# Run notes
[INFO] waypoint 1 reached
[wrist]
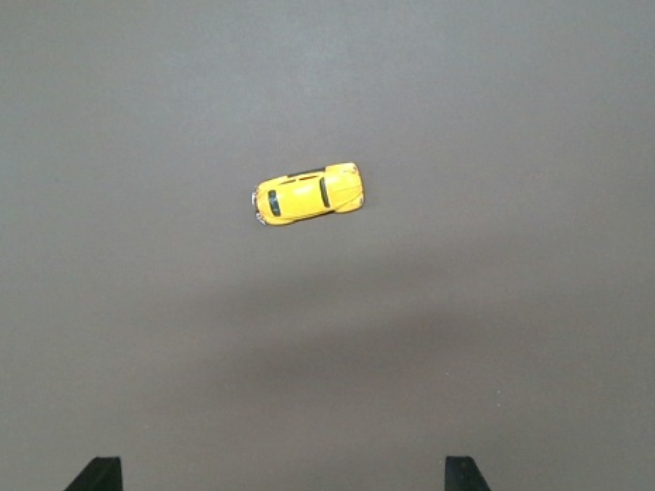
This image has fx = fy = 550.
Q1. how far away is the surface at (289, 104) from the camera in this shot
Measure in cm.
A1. It's about 54.2 cm away.

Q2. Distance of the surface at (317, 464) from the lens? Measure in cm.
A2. 60.9 cm.

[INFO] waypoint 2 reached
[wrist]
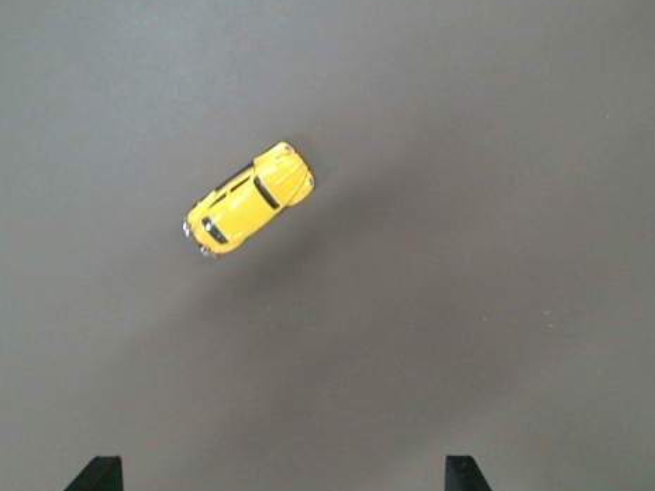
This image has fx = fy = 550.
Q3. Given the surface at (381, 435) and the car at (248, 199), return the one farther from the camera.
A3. The surface at (381, 435).

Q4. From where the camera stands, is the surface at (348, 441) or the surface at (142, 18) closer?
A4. The surface at (142, 18) is in front.

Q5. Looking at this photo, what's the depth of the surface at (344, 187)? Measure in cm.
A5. Roughly 45.8 cm from the viewpoint.

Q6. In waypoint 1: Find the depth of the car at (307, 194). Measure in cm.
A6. About 53.2 cm from the camera.

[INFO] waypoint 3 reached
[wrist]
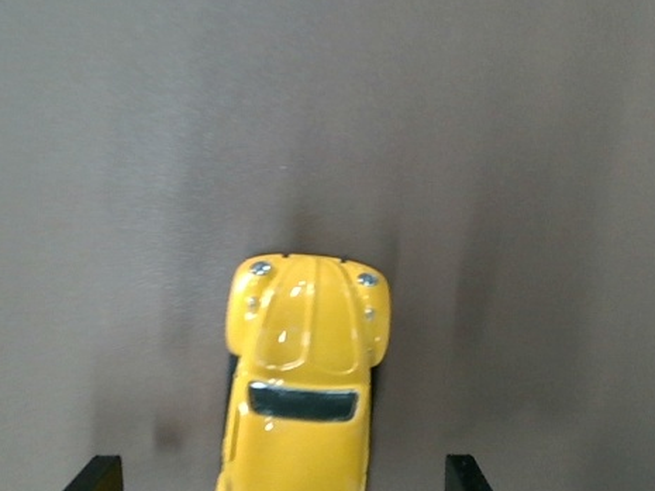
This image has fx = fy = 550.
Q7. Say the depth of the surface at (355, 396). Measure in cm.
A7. Close to 14.9 cm.

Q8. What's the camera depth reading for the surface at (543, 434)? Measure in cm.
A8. It's roughly 17.8 cm from the lens.

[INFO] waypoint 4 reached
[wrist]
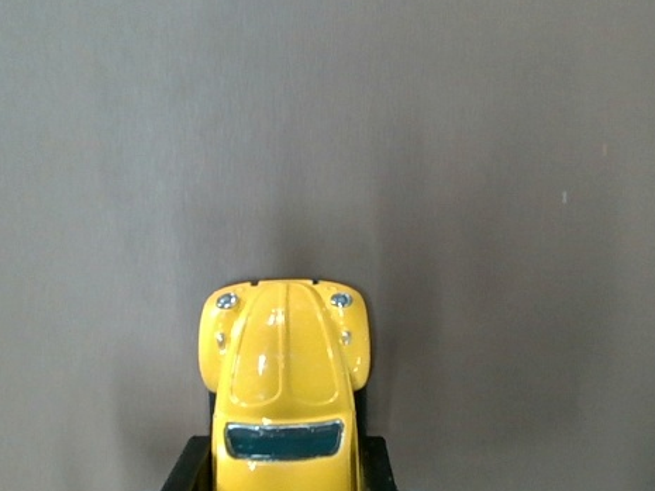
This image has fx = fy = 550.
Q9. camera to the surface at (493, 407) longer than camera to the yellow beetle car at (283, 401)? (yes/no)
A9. Yes.

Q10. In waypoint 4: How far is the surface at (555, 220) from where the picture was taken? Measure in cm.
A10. Roughly 16.5 cm.

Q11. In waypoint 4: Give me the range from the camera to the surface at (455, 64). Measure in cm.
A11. It's 16.2 cm away.

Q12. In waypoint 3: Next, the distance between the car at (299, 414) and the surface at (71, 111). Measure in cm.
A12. 11.4 cm or so.

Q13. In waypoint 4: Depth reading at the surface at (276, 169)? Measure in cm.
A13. Roughly 16.1 cm.

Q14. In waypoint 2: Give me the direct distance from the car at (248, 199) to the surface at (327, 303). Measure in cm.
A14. It's about 12.4 cm.

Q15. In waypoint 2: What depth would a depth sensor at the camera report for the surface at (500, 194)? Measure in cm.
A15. I'd estimate 47.8 cm.

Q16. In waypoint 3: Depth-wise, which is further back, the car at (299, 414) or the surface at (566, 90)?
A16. The surface at (566, 90) is more distant.

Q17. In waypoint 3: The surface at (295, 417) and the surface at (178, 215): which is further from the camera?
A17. Looks like the surface at (178, 215).

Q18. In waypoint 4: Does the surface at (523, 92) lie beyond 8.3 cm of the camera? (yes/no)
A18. Yes.

